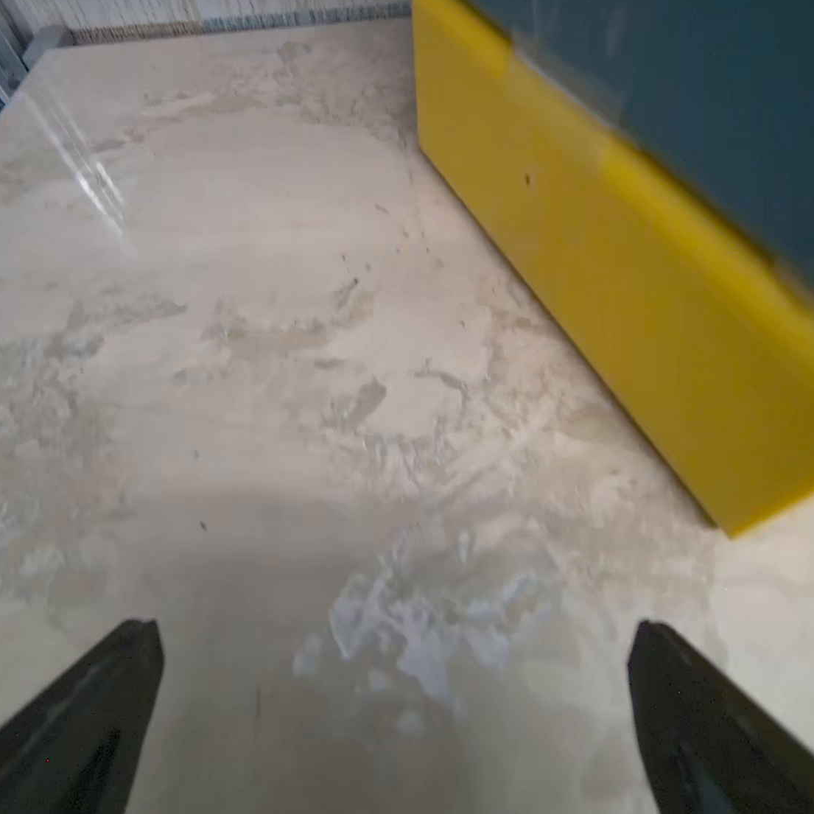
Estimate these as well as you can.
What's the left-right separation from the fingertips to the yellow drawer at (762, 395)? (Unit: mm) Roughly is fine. right by 80 millimetres
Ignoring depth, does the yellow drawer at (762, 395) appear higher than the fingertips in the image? yes
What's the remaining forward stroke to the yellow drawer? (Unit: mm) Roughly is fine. 34 millimetres
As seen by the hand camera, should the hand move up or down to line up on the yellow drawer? up
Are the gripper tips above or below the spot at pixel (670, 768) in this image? above
